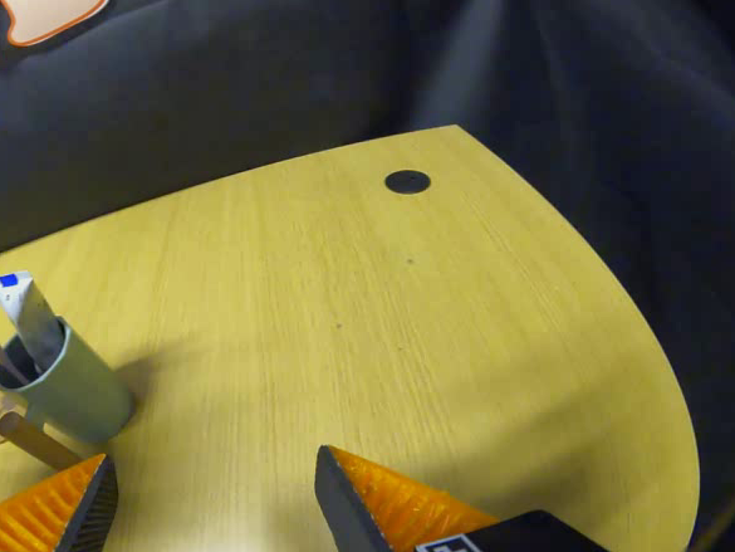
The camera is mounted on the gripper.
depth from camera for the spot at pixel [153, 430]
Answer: 261 mm
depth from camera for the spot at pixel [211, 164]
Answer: 555 mm
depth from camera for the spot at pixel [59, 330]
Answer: 232 mm
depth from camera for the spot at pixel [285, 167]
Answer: 567 mm
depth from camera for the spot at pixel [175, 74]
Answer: 442 mm
